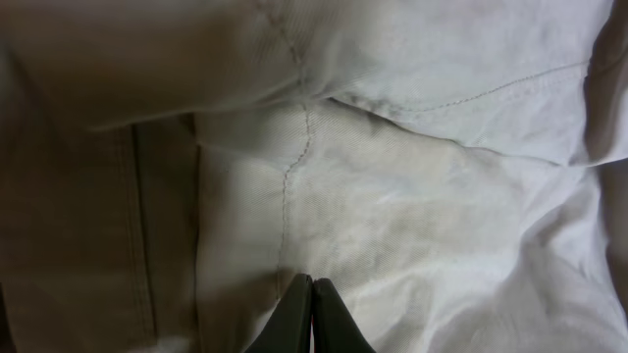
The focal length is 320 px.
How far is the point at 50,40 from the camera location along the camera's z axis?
0.242 ft

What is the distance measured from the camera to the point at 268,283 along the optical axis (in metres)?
0.104

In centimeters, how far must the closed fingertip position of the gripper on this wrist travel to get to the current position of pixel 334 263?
2.4

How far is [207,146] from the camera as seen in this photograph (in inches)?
3.66

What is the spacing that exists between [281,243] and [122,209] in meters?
0.047

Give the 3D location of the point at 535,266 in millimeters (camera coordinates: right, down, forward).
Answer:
(136, 55, 194)

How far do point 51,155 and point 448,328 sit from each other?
178 mm

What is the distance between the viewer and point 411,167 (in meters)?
0.129

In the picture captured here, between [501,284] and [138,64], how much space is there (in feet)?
0.668

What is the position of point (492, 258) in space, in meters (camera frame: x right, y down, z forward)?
(0.094, 0.043, 0.169)

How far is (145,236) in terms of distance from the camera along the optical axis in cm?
9.0

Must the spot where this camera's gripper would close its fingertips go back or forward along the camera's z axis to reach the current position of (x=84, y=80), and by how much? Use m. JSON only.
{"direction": "back", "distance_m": 0.018}

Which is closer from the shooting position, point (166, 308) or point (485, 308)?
point (166, 308)

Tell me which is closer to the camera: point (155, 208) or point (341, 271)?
point (155, 208)

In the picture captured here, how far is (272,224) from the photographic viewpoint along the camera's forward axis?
103 millimetres

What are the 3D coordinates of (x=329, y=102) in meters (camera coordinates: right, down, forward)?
(0.005, -0.025, 0.106)

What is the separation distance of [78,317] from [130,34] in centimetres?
7.6

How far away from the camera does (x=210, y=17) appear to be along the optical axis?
0.084 metres

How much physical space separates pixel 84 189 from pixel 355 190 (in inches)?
3.33

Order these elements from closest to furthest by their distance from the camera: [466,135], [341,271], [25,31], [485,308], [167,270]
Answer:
1. [25,31]
2. [167,270]
3. [341,271]
4. [466,135]
5. [485,308]

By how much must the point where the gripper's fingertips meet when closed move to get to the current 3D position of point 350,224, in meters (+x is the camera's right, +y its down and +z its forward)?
(0.015, -0.016, 0.027)

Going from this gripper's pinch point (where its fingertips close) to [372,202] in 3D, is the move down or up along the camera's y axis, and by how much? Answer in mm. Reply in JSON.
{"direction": "up", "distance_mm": 24}

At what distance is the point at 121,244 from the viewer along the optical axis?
0.087 meters

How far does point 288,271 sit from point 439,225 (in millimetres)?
78

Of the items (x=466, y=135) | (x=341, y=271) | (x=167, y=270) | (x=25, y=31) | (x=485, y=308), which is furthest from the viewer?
(x=485, y=308)

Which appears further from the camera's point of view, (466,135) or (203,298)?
(466,135)

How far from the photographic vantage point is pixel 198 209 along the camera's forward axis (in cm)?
9.5
